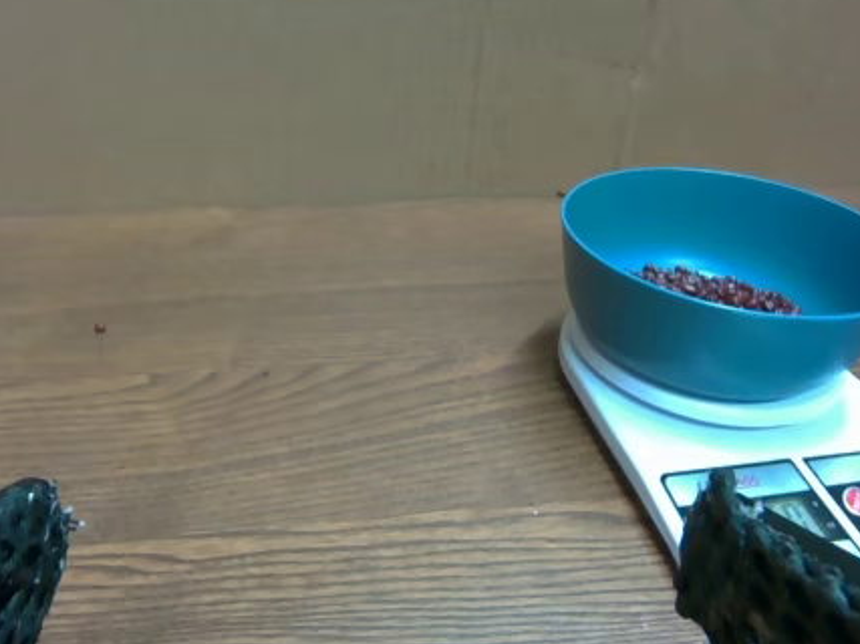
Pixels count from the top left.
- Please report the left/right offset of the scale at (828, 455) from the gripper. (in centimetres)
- Right by 21.0 centimetres.
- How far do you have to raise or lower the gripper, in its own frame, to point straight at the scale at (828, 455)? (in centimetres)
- Down by 13.5 centimetres.
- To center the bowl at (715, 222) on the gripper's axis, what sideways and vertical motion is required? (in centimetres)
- Right by 20.5 centimetres, down by 7.1 centimetres.
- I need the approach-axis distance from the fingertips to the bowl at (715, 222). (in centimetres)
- Approximately 31.0 centimetres.
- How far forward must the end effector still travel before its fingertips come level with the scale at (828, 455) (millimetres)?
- Approximately 170 millimetres.
